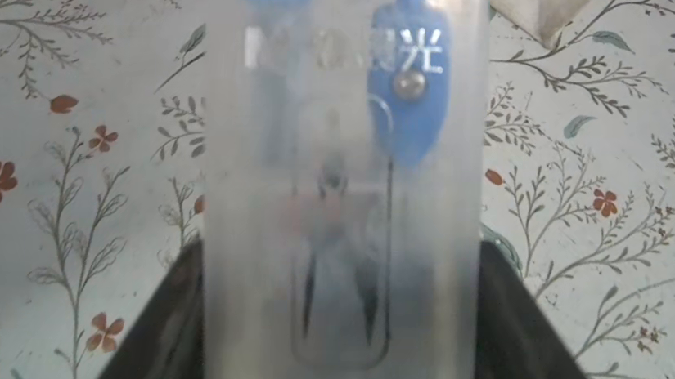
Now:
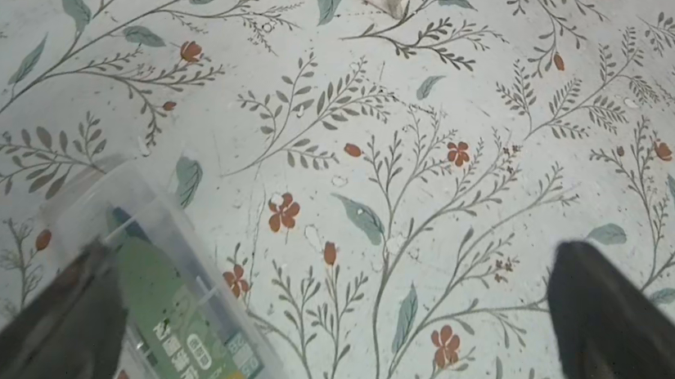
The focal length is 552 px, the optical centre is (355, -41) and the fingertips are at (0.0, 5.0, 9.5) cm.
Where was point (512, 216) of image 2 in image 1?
[661, 283]
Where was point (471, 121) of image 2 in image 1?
[622, 171]
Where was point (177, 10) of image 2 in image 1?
[330, 7]
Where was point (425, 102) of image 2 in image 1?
[573, 142]
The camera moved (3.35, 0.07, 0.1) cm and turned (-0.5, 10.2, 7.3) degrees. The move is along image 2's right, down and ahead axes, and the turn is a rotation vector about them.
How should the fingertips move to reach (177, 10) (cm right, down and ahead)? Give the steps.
Match in image 1: (330, 7)
Lens distortion: small
Without the rotation = (330, 7) rotated by (0.5, -10.2, -7.3) degrees = (236, 12)
Disparity in x = 236 - 177 = 59 px
Pixels from centre = 236 - 355 = -119 px
Depth = (focal length × move right - pixels from centre × move ahead) / disparity = (552 × 3.35 - (-119) × 0.1) / 59 = (1849.2 - (-11.9)) / 59 = 1861.1 / 59 = 31.5 cm
Right of the camera ≈ -10.1 cm
Down from the camera ≈ 2.7 cm
From the fingertips = (right, down, depth) - fingertips = (-10.1, 2.7, 31.5) - (0.0, 5.0, 9.5) = (-10.1, -2.3, 22.0) cm
Would the fingertips close on that exact spot? no
